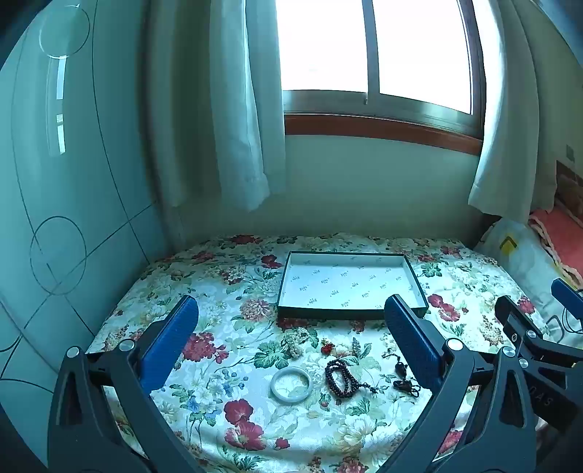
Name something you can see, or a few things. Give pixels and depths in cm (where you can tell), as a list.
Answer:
- floral cloth (219, 277): 57.7 cm
- pale jade bangle (292, 382)
- empty shallow dark-rimmed box (376, 282): 53.3 cm
- dark bead bracelet (341, 378)
- cabinet wall (55, 182)

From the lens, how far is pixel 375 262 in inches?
23.39

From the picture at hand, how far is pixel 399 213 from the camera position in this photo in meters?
0.788

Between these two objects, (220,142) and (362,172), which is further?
(362,172)

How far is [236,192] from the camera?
0.581 metres

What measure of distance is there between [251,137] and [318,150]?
10.04 inches

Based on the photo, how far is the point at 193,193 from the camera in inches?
28.07

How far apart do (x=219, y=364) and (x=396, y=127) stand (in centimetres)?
83.2

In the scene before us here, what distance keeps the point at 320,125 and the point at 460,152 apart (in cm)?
56.0

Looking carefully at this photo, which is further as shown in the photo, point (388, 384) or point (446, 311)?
point (446, 311)

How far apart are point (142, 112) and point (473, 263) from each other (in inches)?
49.35

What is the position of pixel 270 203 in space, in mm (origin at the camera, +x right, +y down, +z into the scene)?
(-76, -116, 807)

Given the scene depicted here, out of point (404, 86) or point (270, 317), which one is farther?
point (404, 86)

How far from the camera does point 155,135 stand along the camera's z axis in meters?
0.566

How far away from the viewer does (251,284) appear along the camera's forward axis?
0.548 metres

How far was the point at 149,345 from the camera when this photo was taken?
69 millimetres

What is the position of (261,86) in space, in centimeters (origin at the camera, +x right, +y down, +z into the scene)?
(-8.2, -41.8, 52.6)

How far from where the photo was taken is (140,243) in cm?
66.9
